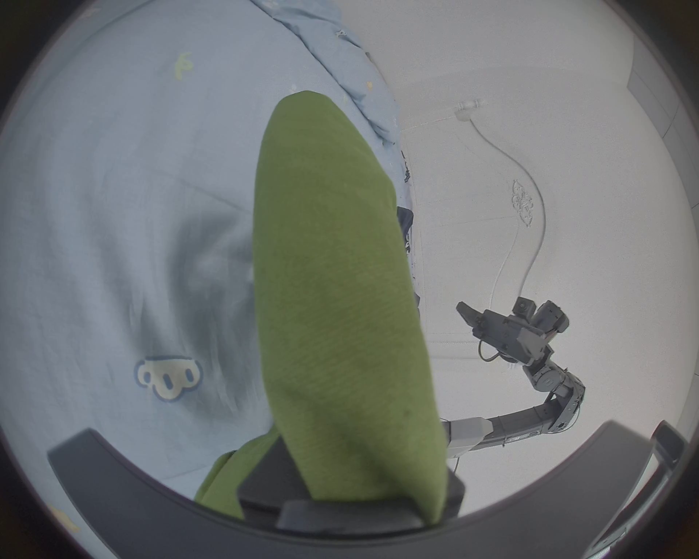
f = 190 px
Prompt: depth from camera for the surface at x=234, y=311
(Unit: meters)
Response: 0.152

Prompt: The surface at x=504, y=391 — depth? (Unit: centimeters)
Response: 61.0

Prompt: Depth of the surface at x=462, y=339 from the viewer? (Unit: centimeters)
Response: 73.8

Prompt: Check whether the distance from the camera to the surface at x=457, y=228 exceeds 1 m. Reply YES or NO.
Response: NO

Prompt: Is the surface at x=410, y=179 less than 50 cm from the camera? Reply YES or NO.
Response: NO

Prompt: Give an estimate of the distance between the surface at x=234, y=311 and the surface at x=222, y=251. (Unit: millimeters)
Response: 54

